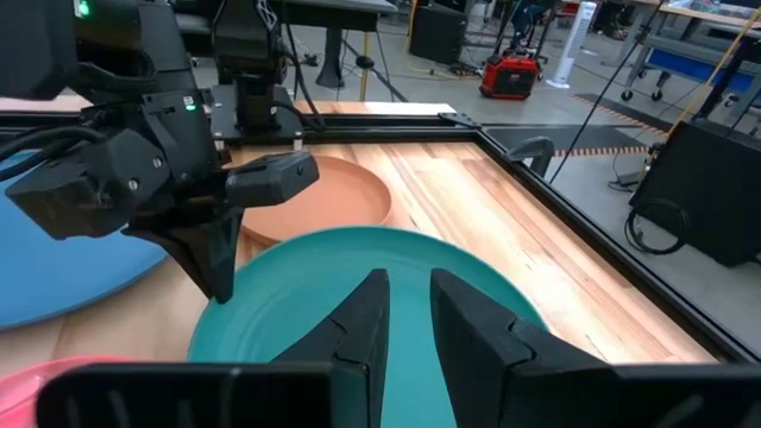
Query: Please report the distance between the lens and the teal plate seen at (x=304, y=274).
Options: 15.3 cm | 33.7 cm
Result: 33.7 cm
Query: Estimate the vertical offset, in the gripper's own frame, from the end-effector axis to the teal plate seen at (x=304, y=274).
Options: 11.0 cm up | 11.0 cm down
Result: 11.0 cm down
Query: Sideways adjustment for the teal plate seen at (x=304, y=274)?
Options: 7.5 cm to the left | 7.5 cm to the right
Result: 7.5 cm to the left
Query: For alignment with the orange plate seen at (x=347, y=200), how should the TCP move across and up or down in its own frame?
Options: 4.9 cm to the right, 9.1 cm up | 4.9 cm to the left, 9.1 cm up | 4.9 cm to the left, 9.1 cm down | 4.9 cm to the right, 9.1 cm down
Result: 4.9 cm to the left, 9.1 cm down
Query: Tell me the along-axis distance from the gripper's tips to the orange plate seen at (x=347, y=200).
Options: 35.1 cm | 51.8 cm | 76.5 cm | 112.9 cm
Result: 35.1 cm
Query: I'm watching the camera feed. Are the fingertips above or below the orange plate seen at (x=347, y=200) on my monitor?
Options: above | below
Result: below
